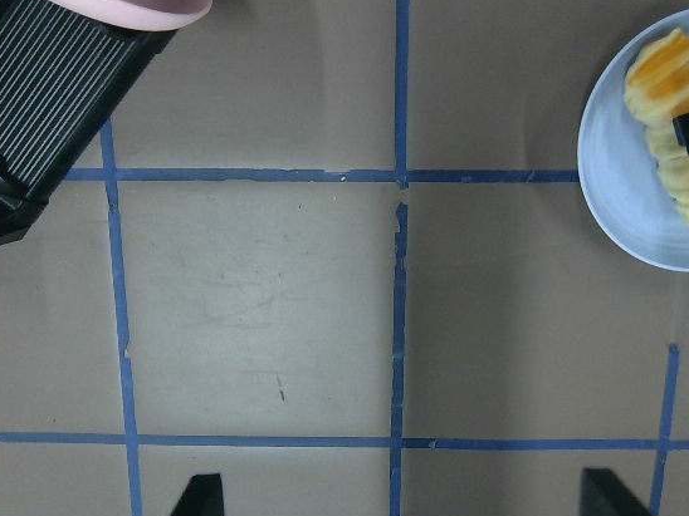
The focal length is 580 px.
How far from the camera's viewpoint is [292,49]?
1.519ft

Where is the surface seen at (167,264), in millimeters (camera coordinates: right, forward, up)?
(-150, 498, -5)

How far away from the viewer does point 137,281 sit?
0.50m

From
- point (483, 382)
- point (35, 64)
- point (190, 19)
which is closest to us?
point (190, 19)

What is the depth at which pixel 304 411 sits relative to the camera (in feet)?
1.71

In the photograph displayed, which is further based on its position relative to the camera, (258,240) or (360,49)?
(258,240)

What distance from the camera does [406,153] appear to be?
1.561ft

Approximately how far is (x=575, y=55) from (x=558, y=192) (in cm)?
10.7

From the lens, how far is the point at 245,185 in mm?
484

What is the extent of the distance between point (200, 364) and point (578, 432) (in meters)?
0.34

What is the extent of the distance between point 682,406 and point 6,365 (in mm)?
601

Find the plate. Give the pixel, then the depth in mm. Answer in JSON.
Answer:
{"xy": [631, 198], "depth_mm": 473}

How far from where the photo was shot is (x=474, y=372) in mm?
509

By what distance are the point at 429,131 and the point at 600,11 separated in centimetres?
15.7

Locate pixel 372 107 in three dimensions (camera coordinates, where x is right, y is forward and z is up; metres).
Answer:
(0.023, 0.470, 0.120)

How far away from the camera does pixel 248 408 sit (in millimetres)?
521

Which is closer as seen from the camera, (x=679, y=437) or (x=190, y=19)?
(x=190, y=19)

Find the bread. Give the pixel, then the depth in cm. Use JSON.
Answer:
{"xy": [670, 83], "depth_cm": 41.8}

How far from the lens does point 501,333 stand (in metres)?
0.50
